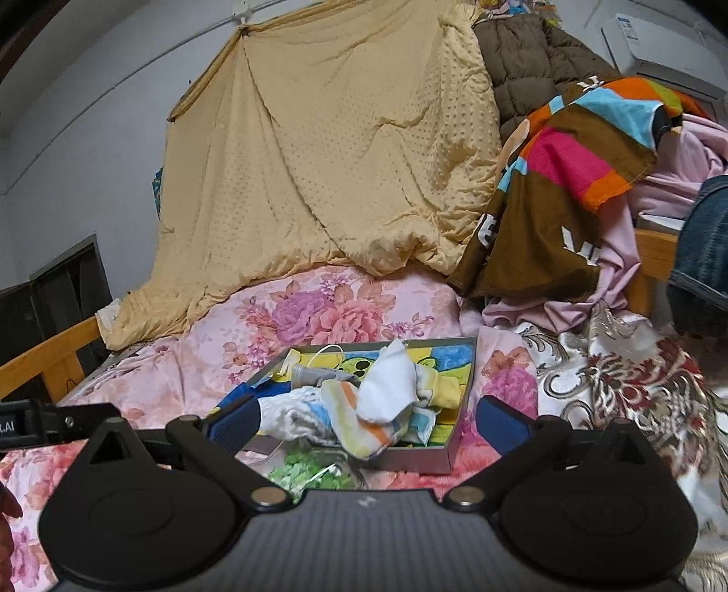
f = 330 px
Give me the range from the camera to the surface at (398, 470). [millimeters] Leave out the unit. 318
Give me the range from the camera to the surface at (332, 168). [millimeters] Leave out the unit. 907
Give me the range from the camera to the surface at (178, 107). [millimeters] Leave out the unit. 1044
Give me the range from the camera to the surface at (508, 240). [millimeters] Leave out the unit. 470
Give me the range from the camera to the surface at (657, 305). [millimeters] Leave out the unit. 326
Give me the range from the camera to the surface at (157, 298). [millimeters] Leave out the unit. 879
